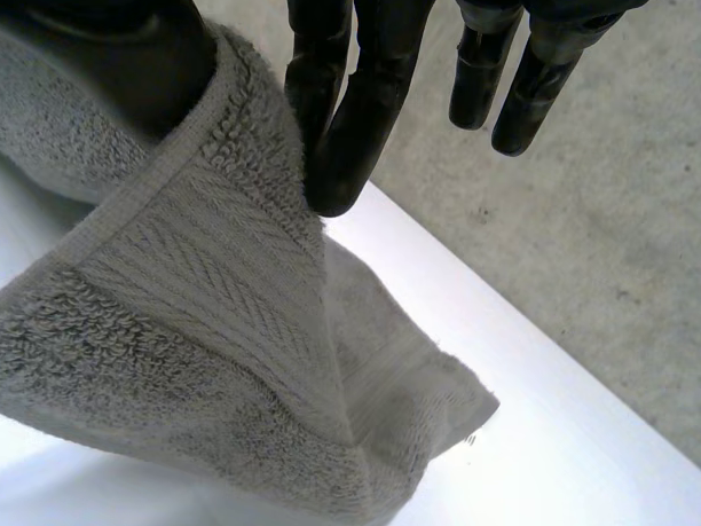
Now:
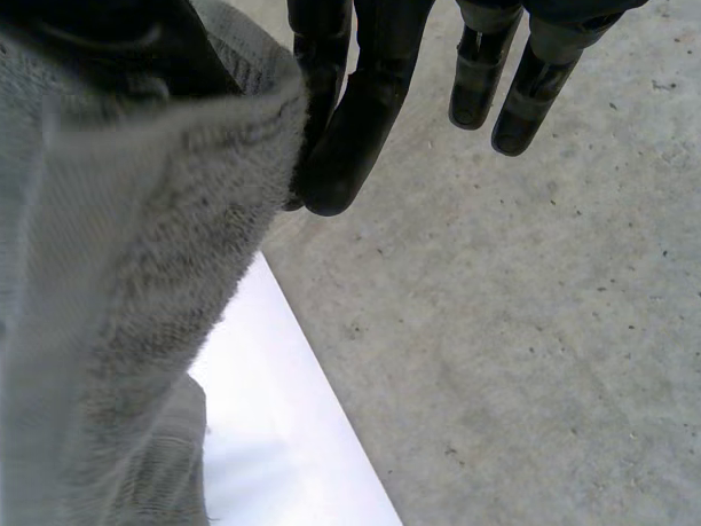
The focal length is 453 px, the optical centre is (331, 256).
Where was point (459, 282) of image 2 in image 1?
[584, 128]
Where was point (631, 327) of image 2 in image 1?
out of view
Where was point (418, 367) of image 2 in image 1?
[563, 226]
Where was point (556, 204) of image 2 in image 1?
[678, 2]
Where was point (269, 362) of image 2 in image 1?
[421, 267]
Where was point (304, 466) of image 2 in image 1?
[494, 346]
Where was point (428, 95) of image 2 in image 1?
out of view
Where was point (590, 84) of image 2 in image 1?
out of view
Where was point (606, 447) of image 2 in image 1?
out of view
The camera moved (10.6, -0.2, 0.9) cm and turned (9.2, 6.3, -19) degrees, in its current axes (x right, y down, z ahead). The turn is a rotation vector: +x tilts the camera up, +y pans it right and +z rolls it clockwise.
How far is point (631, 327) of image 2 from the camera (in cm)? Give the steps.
In image 1: out of view, so can't triangulate
Depth ≈ 51.1 cm
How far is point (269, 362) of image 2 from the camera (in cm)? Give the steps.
In image 1: (421, 267)
Lens distortion: small
Without the rotation = (421, 267) rotated by (-9.2, -6.3, 19) degrees = (352, 360)
Disparity in x = 352 - 269 = 83 px
Pixels from centre = 352 - 331 = 21 px
Depth = (focal length × move right - pixels from centre × move ahead) / disparity = (453 × 10.6 - 21 × 0.9) / 83 = (4801.8 - 18.9) / 83 = 4782.9 / 83 = 57.6 cm
